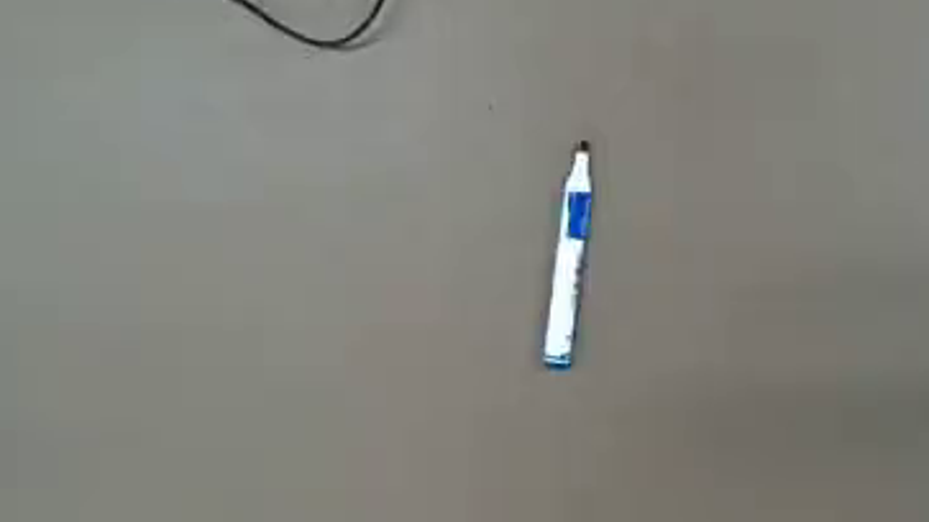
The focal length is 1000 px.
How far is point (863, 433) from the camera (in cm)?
60.4
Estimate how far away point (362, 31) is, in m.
0.598
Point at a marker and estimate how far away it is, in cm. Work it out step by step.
Pixel: (564, 262)
Endpoints: (555, 369), (585, 141)
Apparent size = sqrt((585 - 555)^2 + (369 - 141)^2) = 230 px
Physical size: about 13.8 cm
Distance = focal length * physical size / apparent size = 1000 * 13.8 / 230 = 60.0 cm
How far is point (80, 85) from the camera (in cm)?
60.7
